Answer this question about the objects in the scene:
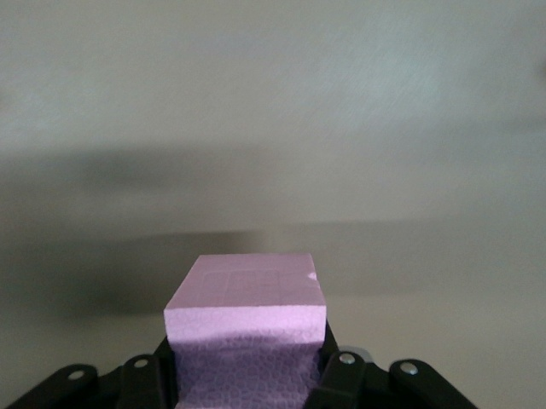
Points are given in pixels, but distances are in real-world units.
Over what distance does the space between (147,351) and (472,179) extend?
0.297 meters

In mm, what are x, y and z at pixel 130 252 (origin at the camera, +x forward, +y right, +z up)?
(253, -111, -36)

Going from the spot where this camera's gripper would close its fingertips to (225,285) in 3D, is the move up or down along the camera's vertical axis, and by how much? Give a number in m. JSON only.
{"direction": "up", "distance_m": 0.024}

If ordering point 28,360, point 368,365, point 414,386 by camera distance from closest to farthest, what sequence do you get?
point 414,386, point 368,365, point 28,360

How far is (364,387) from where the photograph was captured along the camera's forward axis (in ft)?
0.337

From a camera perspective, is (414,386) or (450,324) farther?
(450,324)

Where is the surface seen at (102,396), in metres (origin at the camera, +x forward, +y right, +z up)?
(0.102, -0.054, -0.060)

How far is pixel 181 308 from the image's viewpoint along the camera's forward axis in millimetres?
130

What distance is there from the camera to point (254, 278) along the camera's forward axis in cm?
15.6

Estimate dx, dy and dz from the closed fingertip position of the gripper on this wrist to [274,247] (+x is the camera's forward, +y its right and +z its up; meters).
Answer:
(0.093, 0.010, 0.027)

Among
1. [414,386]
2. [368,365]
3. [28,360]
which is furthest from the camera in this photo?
[28,360]

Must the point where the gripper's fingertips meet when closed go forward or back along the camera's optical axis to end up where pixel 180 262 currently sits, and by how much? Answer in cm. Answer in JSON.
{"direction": "forward", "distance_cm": 9.3}

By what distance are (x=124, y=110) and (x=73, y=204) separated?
8.0 centimetres

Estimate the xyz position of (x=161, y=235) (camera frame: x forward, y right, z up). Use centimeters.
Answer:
(25.1, -8.6, -2.3)

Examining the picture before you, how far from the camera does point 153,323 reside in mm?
269

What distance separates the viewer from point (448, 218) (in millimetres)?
258

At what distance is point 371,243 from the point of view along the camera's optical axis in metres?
0.259

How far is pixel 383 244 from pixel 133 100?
0.213m

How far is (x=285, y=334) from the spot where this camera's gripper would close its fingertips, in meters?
0.038

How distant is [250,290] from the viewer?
0.143 m

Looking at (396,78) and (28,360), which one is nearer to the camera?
(396,78)

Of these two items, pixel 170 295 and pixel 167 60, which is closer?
pixel 167 60

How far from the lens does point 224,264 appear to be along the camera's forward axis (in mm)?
175

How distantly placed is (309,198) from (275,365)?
138mm

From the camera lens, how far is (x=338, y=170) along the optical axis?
24.3 cm

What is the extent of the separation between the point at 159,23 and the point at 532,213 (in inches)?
12.26

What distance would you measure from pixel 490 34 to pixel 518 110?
0.058 m
